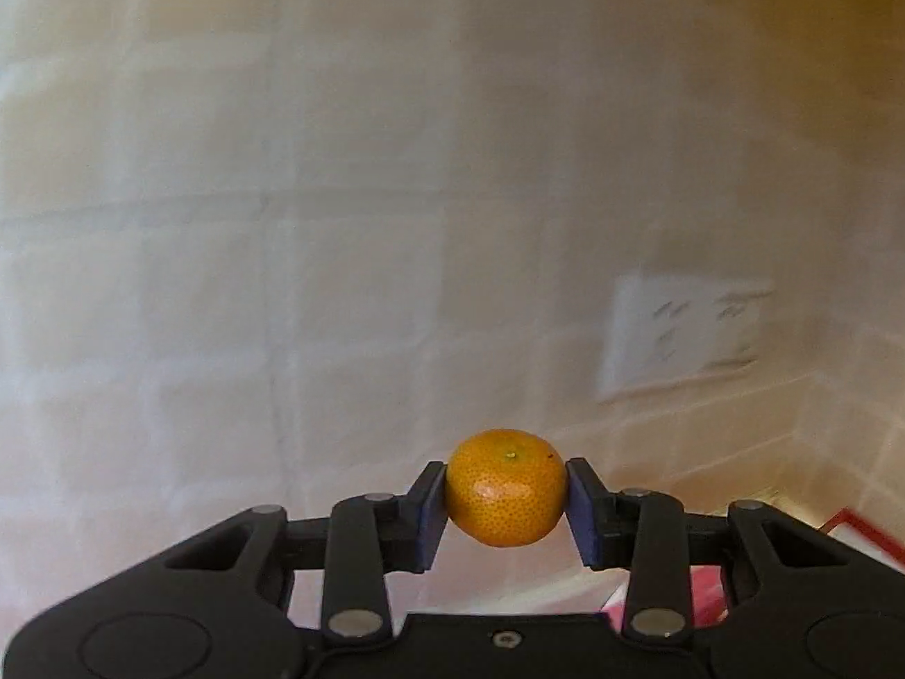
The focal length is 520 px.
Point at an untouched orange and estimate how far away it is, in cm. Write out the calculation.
Location: (505, 478)
Opposite edges: (445, 488), (565, 488)
Size in pixels = 565 - 445 = 120 px
Real size ≈ 3.1 cm
Depth = focal length · real size / size in pixels = 520 · 3.1 / 120 = 13.4 cm
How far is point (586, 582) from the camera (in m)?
0.421
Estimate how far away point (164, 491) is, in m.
0.226
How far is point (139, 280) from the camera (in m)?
0.188
